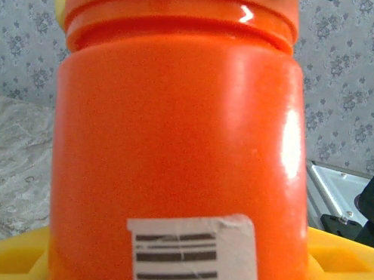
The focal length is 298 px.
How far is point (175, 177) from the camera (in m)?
0.048
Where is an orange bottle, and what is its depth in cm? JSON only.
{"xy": [174, 152], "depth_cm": 4.8}
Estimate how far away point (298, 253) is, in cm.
5.4
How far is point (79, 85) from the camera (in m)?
0.054
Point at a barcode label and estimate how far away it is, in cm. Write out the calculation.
Pixel: (191, 257)
Edge pixels: (132, 263), (255, 258)
Size in the image = √((255 - 132)² + (263 - 258)²) = 123 px
Real size ≈ 2.0 cm
Depth = focal length × real size / size in the image = 298 × 2.0 / 123 = 4.8 cm
